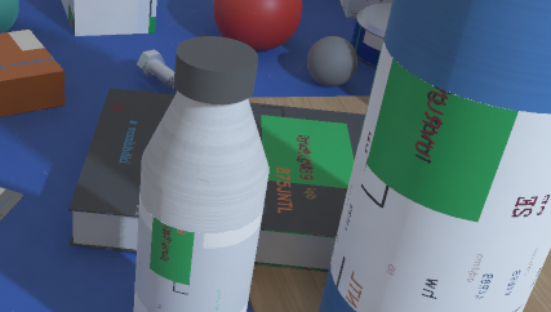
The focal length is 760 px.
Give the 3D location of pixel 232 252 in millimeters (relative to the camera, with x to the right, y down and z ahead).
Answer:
(-17, 38, 299)

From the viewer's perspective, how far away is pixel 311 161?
1.531ft

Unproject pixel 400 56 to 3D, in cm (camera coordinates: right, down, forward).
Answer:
(4.6, -3.7, 28.5)

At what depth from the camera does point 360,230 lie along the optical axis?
1.066 feet

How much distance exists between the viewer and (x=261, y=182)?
0.960ft

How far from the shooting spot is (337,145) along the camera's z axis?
488mm

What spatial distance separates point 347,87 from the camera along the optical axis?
624mm

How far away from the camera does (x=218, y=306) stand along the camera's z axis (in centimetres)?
31.2

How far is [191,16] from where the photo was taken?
27.84 inches

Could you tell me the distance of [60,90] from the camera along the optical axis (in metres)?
0.53

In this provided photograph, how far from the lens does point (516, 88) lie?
0.26 m
